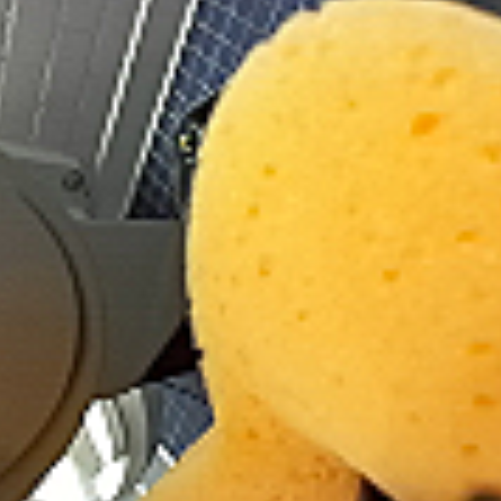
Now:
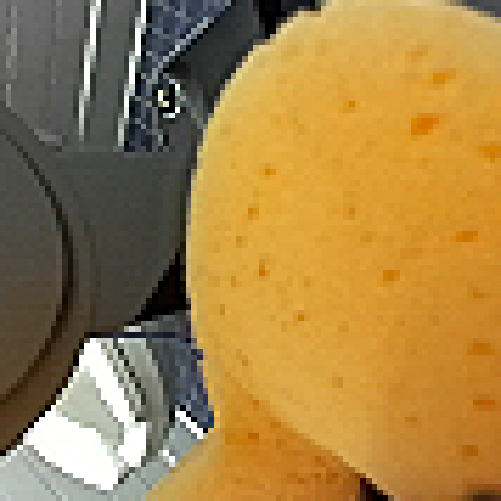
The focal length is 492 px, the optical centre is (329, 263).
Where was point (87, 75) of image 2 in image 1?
[115, 105]
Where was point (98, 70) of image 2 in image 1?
[127, 102]
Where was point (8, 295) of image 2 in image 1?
[15, 365]
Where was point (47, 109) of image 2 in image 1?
[72, 134]
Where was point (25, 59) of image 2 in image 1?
[57, 85]
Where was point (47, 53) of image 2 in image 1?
[79, 82]
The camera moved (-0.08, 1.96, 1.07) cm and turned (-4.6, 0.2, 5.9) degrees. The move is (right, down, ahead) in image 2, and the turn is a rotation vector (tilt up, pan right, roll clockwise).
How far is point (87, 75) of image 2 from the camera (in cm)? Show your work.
Match in image 1: (115, 105)
Lens distortion: small
Corrected for the turn = (115, 105) rotated by (4.6, -0.2, -5.9) degrees = (89, 84)
Disparity in y = 84 - 75 = 9 px, too small to triangulate
Depth by eye ≈ 115.2 cm
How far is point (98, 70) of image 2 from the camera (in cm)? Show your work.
Match in image 1: (127, 102)
Lens distortion: small
Corrected for the turn = (127, 102) rotated by (4.6, -0.2, -5.9) degrees = (101, 79)
Disparity in y = 79 - 70 = 9 px, too small to triangulate
Depth by eye ≈ 113.4 cm
